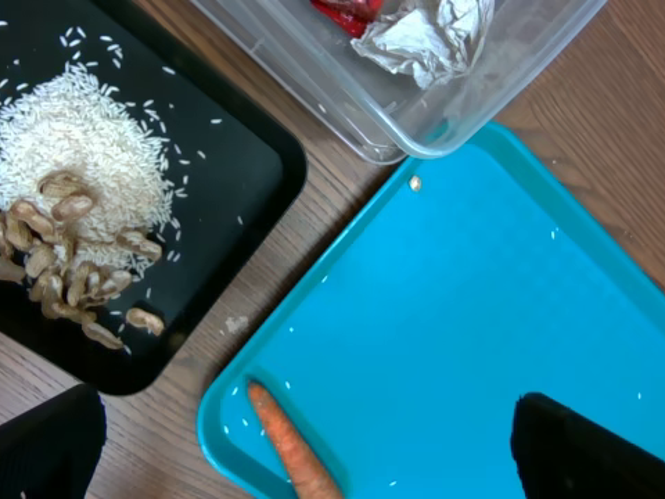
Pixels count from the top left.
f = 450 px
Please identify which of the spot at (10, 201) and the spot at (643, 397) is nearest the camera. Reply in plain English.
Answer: The spot at (10, 201) is nearer the lens.
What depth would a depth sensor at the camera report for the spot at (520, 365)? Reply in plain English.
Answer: 349 millimetres.
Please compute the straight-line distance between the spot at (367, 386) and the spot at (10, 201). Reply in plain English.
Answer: I'd say 262 millimetres.
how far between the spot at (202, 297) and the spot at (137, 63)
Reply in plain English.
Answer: My estimate is 149 millimetres.
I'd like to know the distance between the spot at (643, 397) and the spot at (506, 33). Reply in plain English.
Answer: My estimate is 312 millimetres.
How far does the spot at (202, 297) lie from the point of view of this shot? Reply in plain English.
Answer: The depth is 288 millimetres.
